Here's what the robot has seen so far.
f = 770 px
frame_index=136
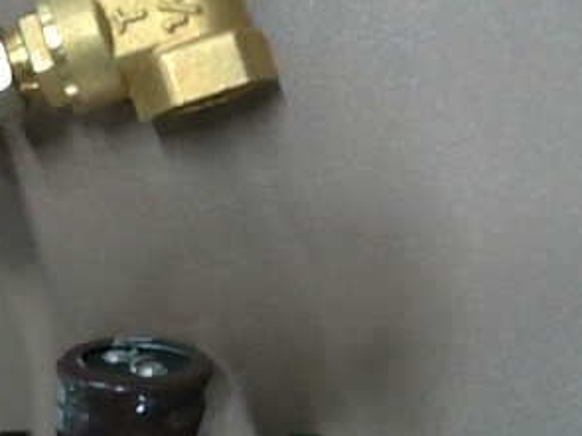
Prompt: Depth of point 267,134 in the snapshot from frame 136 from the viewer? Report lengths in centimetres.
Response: 15.3 centimeters.

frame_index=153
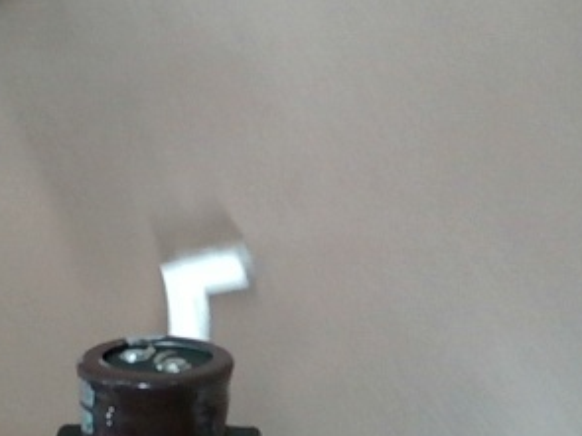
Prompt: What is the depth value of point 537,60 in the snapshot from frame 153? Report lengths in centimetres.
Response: 26.1 centimeters.

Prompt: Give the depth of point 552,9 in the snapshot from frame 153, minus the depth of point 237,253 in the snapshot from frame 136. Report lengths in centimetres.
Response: 10.3 centimeters.

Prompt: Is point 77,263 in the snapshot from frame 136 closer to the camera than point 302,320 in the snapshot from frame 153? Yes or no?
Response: Yes.

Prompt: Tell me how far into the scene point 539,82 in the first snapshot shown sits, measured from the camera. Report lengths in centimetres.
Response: 14.7 centimeters.

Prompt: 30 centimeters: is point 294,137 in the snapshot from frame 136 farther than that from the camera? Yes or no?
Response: No.

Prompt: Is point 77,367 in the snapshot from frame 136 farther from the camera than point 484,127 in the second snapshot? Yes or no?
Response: No.

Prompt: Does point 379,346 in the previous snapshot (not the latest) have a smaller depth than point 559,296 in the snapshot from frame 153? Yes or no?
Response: Yes.

